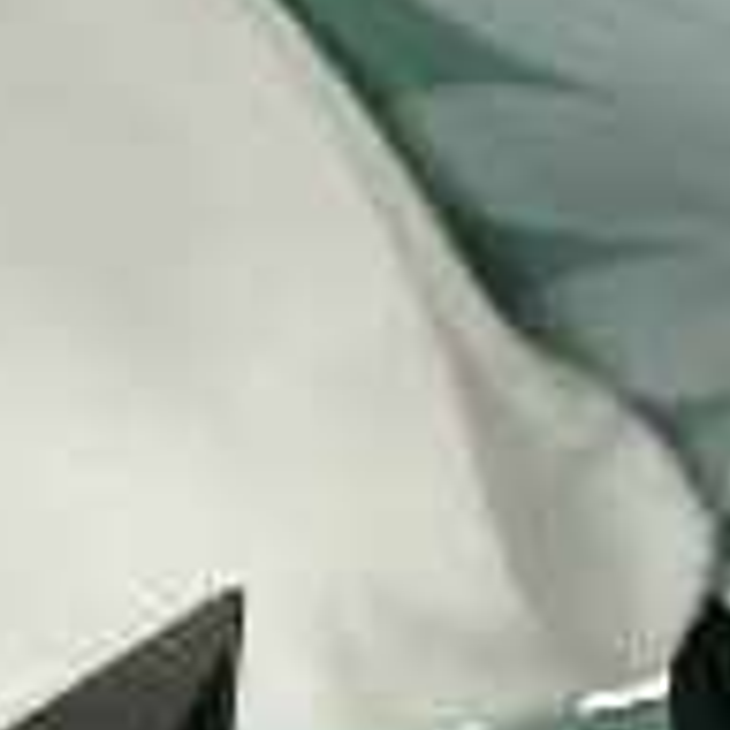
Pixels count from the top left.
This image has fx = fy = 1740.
**Question:** Check: the point at (475, 520) nearer than 30 centimeters to camera? Answer in JSON.
**Answer:** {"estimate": true}

**Question:** What distance is the point at (718, 490) from the camera at (cm)? Answer in JSON.
**Answer:** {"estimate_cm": 17.5}

**Question:** Please estimate how far the point at (231, 125) lies from the point at (125, 452). I need it in cm. Answer in JSON.
**Answer:** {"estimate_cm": 5.7}

**Question:** How far back from the lens is the point at (665, 102) (cm)? Answer in JSON.
**Answer:** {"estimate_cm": 14.9}

**Question:** If you measured from the camera, would the point at (307, 482) or the point at (231, 125) be closer? Answer in JSON.
**Answer:** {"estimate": "point at (231, 125)"}

